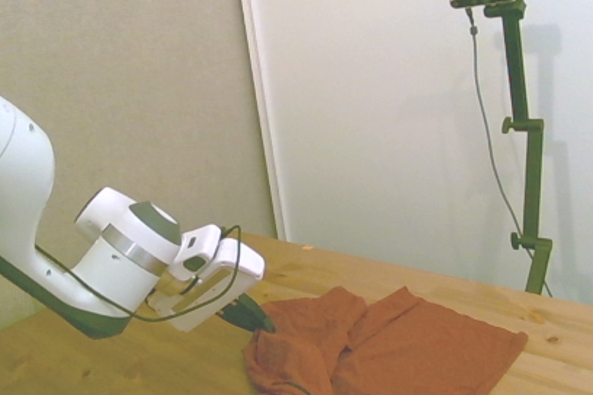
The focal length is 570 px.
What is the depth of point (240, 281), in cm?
84.3
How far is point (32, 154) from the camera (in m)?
0.557
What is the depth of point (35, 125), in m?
0.576
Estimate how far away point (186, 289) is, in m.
0.846
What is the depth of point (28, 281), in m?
0.624
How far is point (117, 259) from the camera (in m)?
0.706
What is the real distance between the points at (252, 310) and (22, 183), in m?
0.439
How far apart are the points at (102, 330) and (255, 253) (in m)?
0.239
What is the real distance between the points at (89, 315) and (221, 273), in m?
0.206
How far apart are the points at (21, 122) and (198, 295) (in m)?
0.413
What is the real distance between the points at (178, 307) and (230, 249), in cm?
15.1
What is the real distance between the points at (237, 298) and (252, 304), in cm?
3.3
